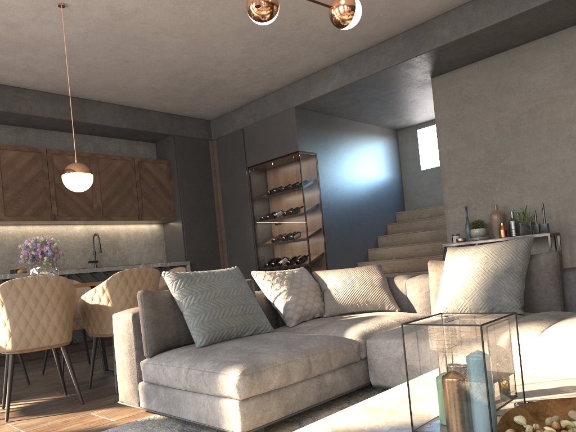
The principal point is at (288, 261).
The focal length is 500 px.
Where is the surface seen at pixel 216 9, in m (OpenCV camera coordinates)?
(-0.63, -2.22, 4.38)

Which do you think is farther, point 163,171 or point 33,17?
point 163,171

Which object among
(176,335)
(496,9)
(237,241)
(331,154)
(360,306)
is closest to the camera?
(176,335)

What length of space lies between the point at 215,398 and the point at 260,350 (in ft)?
0.98

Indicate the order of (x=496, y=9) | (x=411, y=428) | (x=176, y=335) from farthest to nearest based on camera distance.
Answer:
(x=496, y=9), (x=176, y=335), (x=411, y=428)

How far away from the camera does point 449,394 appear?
43.9 inches

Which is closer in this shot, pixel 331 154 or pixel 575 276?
pixel 575 276

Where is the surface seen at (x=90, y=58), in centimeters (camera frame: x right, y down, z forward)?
(-202, -207, 508)

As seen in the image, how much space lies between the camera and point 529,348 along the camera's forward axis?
204 cm

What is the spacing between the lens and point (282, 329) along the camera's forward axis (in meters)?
3.15

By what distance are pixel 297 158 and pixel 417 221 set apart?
82.8 inches

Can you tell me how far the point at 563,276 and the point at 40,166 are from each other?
18.2ft

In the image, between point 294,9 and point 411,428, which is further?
point 294,9

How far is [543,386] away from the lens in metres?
1.46

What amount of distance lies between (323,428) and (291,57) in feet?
16.5

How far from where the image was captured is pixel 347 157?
7013 mm

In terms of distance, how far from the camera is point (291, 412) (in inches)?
88.5

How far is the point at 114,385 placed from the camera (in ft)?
12.0

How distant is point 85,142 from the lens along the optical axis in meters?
6.61

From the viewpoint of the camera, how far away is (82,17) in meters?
4.29

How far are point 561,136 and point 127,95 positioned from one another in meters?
4.92

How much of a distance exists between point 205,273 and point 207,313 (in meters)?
0.30

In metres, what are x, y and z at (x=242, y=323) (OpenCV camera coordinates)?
(-0.25, 0.33, 2.70)
